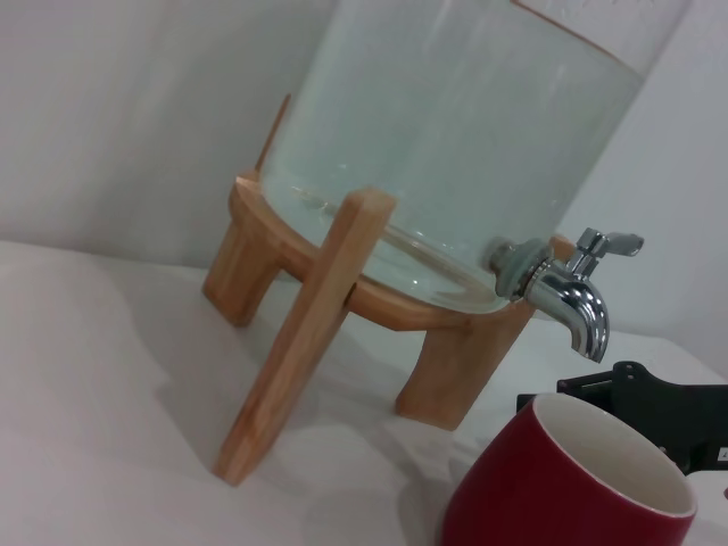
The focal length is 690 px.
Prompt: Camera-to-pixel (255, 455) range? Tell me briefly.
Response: The z-distance from the camera to pixel (255, 455) is 28.6 cm.

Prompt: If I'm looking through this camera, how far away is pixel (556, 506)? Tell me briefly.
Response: Pixel (556, 506) has a depth from the camera of 25.7 cm.

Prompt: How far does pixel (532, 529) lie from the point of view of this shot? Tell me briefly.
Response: Pixel (532, 529) is at a depth of 26.0 cm.

